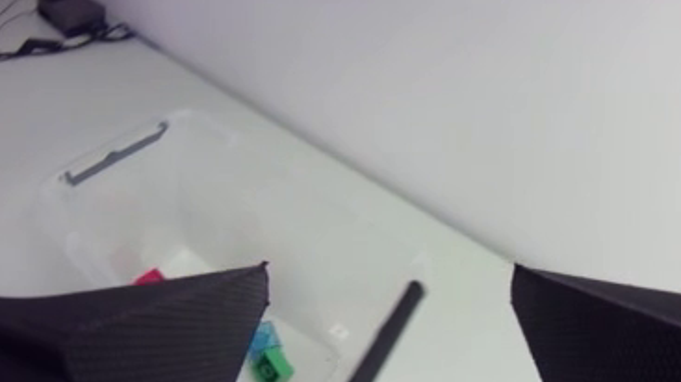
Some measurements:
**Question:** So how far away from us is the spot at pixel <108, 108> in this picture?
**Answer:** Around 648 millimeters.

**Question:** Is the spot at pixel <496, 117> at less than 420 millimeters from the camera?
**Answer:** No.

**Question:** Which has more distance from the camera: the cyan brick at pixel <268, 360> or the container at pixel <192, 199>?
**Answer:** The container.

